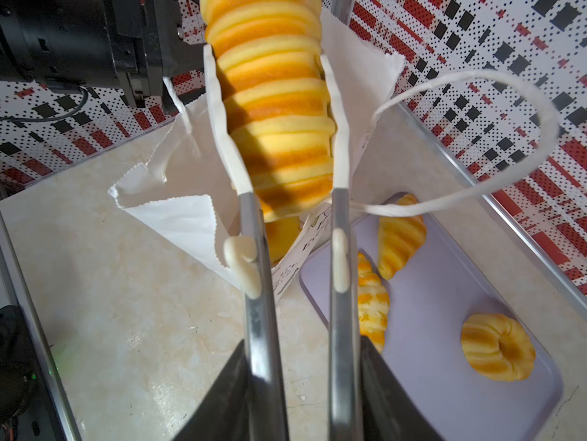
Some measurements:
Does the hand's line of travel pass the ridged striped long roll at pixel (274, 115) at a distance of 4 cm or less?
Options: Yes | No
No

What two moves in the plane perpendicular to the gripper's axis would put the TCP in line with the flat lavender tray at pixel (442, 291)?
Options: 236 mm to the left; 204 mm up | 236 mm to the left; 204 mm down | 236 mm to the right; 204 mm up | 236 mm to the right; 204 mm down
236 mm to the right; 204 mm down

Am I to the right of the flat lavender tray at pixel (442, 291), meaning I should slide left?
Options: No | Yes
No

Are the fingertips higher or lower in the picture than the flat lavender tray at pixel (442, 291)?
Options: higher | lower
lower

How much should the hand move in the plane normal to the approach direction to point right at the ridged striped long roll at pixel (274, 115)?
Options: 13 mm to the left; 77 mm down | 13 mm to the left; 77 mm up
13 mm to the left; 77 mm up

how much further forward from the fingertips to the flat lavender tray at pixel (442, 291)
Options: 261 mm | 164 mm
261 mm

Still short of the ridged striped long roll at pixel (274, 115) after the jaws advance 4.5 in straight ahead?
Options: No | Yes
No

